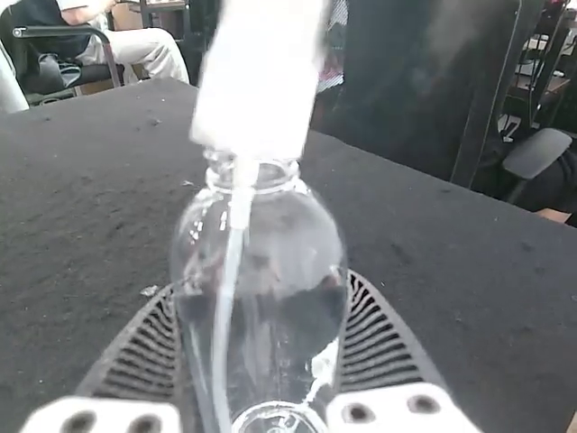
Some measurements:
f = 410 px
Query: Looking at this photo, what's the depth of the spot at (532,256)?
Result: 337 millimetres
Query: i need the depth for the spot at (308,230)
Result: 104 millimetres
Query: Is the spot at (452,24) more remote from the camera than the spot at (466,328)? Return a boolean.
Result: true
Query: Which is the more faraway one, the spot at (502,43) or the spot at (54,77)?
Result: the spot at (54,77)
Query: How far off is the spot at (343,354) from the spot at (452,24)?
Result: 678 millimetres
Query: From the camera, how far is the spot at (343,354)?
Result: 91 millimetres
